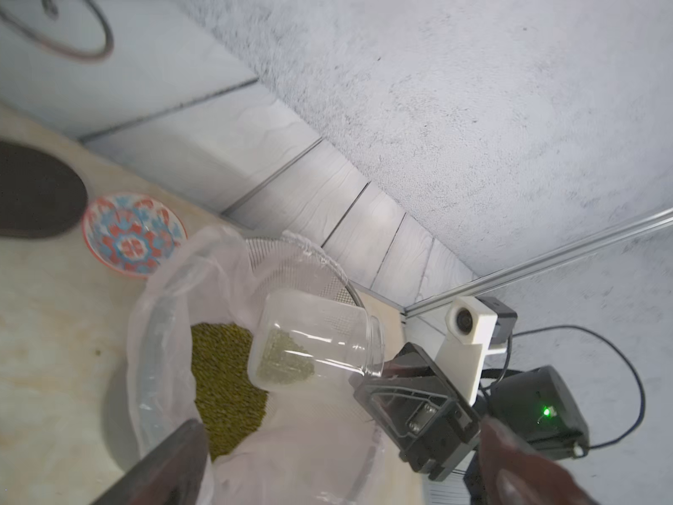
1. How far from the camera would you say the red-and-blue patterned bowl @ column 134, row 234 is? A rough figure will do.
About 16in.
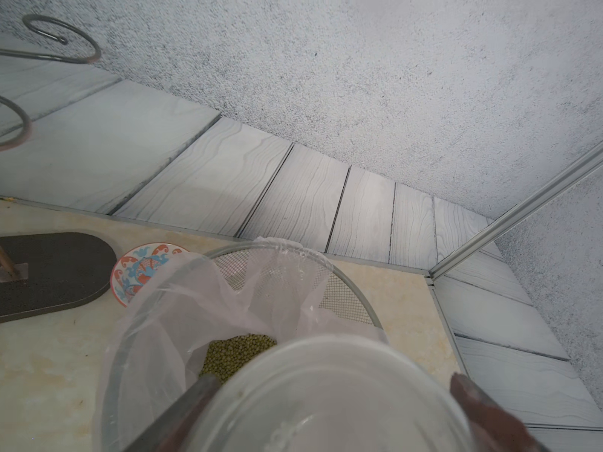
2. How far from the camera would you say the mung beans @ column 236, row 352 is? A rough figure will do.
About 15in.
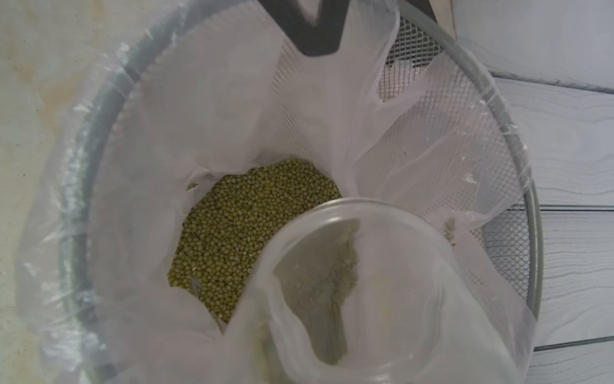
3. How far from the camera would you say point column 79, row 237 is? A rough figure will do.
About 5in.
